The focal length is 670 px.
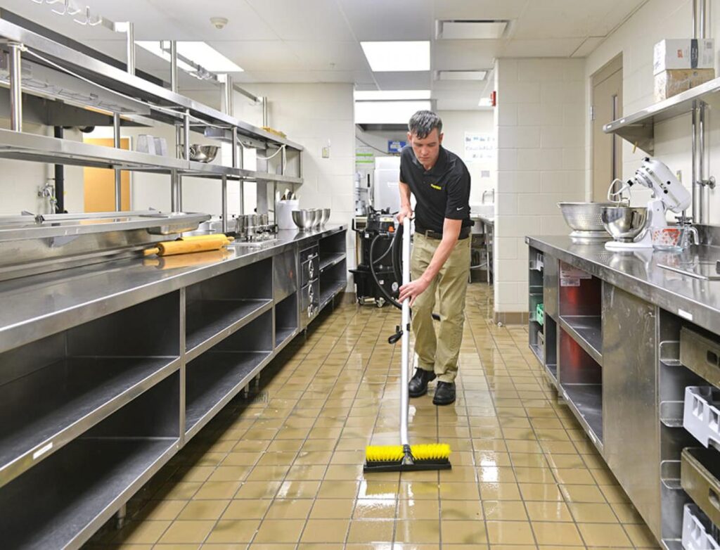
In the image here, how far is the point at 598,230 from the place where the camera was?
13.0 ft

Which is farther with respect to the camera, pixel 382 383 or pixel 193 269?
pixel 382 383

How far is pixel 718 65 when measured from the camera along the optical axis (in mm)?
3482

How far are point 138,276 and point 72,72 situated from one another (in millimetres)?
1020

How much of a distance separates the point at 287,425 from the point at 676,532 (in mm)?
1979

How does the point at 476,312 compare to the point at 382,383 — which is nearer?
the point at 382,383

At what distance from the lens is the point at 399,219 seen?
3.38 m

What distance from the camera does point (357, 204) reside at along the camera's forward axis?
10688 millimetres

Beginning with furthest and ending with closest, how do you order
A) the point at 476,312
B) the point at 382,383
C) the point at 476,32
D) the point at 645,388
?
the point at 476,312 > the point at 476,32 > the point at 382,383 > the point at 645,388

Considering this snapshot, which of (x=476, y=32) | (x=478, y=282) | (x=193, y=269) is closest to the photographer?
(x=193, y=269)

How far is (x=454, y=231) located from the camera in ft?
11.0

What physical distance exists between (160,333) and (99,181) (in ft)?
25.1

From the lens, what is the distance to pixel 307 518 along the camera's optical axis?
235 centimetres

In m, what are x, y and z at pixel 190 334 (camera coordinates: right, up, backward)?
(-0.80, -0.28, -3.18)

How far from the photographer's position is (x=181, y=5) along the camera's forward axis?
475 cm

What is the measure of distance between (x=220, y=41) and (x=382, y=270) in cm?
276

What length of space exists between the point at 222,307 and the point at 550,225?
3503 millimetres

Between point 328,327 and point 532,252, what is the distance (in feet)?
7.92

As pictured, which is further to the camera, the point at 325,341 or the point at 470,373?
the point at 325,341

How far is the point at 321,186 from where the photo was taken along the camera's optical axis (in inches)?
308

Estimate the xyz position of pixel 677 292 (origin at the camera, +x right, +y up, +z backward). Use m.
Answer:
(0.82, -0.04, -1.73)

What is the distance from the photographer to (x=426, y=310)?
3746mm

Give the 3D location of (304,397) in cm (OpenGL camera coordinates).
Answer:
(-32, -71, -387)
